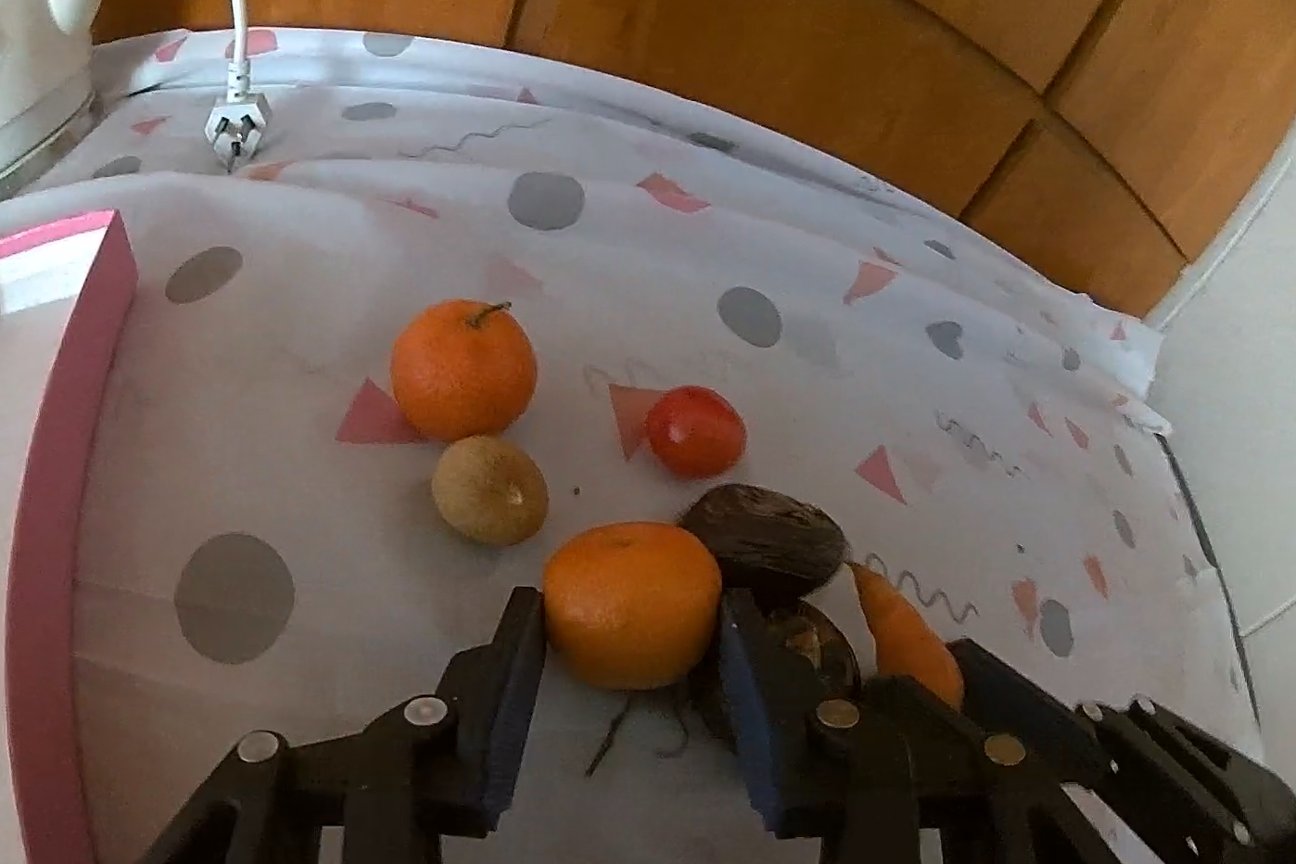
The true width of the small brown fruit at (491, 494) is 0.027 meters.
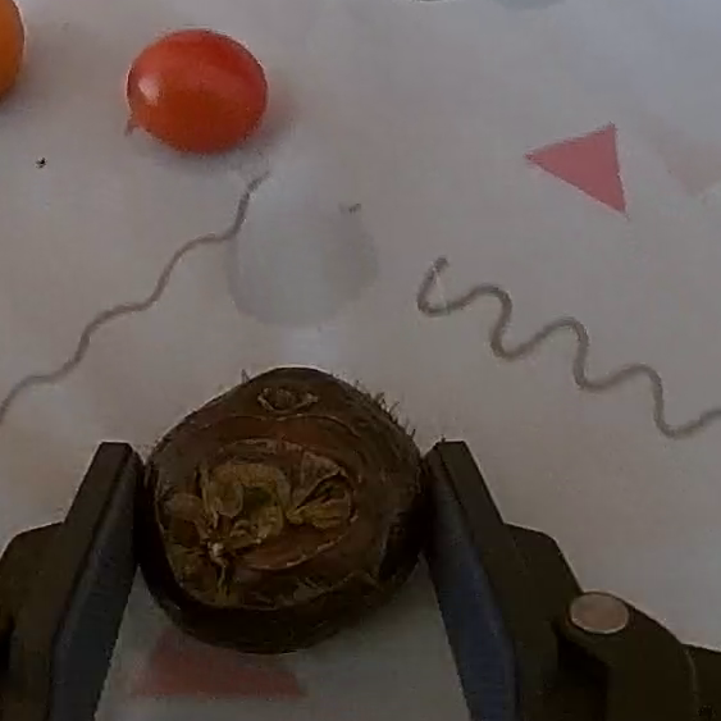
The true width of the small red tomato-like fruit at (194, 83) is 0.031 meters.
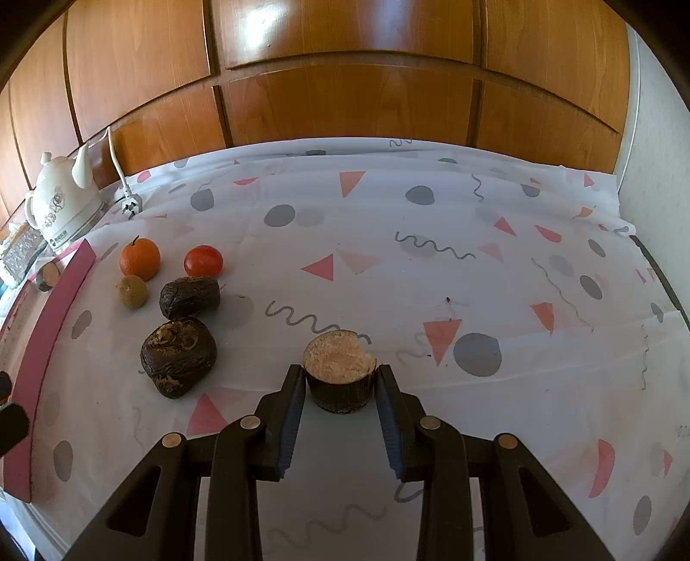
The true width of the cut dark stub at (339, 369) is 0.029 meters.
